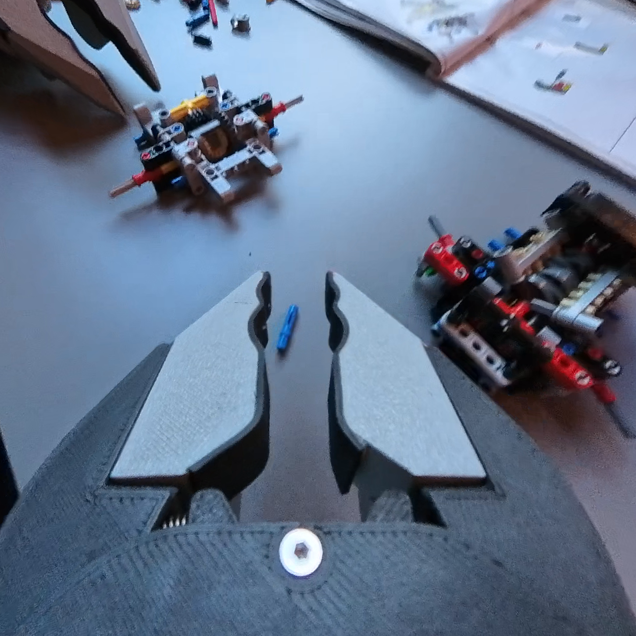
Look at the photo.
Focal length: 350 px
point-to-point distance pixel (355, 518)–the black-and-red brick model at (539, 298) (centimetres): 12.6
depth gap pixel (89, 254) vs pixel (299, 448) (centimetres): 3.0
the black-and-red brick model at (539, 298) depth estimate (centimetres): 16.7
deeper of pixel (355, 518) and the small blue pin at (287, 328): small blue pin at (287, 328)
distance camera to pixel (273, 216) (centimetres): 20.6
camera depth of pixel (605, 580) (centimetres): 5.4
